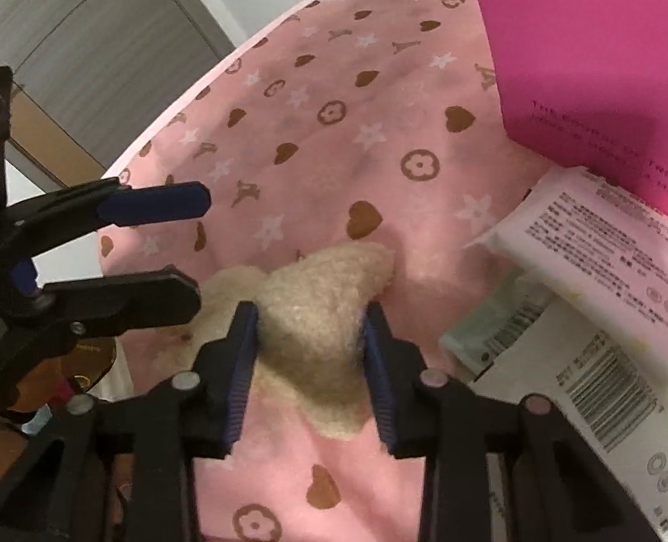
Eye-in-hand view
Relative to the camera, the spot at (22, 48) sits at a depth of 65.2cm.
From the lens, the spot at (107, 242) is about 26.1cm away.
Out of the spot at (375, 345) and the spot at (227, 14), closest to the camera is the spot at (375, 345).
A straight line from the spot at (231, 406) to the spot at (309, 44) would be 30.1cm long.
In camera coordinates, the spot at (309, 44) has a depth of 26.9cm.
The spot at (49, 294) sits 8.8cm from the camera.
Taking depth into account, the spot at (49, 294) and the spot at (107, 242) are 20.2cm apart.
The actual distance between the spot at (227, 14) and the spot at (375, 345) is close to 138.6cm.
